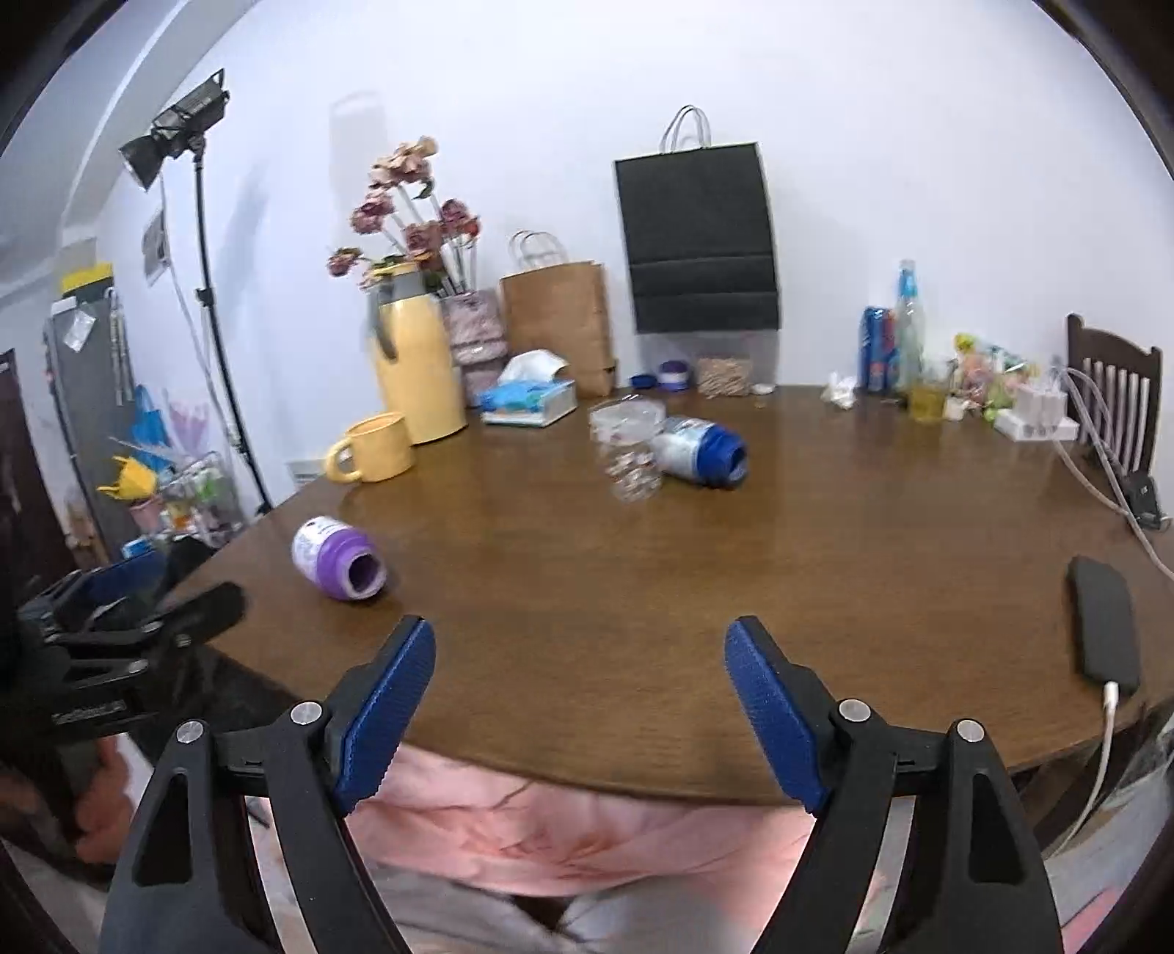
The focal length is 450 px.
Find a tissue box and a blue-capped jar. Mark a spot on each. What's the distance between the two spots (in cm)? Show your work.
Tissue box: pixel (515, 402), depth ≈ 71.2 cm
Blue-capped jar: pixel (698, 452), depth ≈ 43.2 cm
Offset in the image plane ≈ 24.6 cm
Depth offset = 71.2 - 43.2 = 28.0 cm
Total distance = √(offset in the image plane² + depth offset²) = √(24.6² + 28.0²) = 37.3 cm
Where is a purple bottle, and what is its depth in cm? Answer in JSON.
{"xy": [336, 558], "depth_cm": 32.3}
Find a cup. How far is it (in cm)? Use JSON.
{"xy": [376, 442], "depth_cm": 58.0}
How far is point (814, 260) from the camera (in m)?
0.671
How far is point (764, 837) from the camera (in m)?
0.171
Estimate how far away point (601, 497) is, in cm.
46.7
